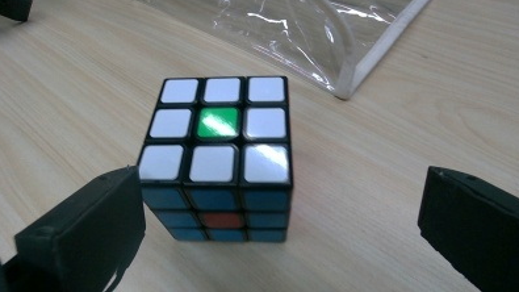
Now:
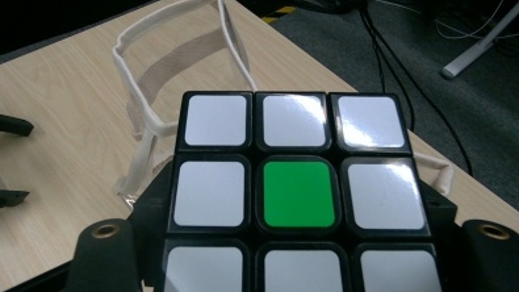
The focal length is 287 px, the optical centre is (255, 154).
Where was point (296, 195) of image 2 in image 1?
moved
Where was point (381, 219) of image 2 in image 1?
moved
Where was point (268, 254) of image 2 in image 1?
moved
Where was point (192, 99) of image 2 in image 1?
moved
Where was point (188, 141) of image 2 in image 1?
moved
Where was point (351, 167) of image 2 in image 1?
moved
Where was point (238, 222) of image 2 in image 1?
moved
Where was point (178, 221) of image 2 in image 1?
moved
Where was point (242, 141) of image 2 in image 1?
moved
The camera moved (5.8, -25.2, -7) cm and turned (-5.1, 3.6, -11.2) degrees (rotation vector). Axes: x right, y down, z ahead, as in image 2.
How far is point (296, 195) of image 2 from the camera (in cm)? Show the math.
In image 1: it moved, so can't triangulate
Depth by eye ≈ 6.9 cm
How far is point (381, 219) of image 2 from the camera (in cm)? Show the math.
In image 1: it moved, so can't triangulate
Depth by eye ≈ 6.7 cm
